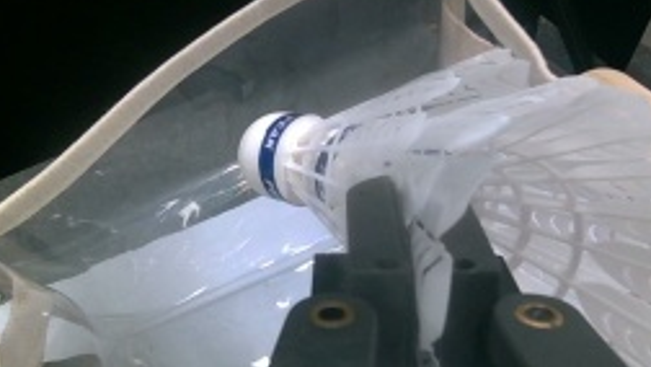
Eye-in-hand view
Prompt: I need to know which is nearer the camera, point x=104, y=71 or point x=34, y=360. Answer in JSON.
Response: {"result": "point x=34, y=360"}

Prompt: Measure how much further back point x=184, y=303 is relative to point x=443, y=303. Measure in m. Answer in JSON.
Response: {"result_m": 0.304}

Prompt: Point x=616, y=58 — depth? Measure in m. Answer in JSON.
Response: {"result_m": 1.319}

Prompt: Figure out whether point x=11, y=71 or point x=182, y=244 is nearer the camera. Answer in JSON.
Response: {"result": "point x=182, y=244"}

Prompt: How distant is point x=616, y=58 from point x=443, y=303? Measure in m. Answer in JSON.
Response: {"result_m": 1.453}

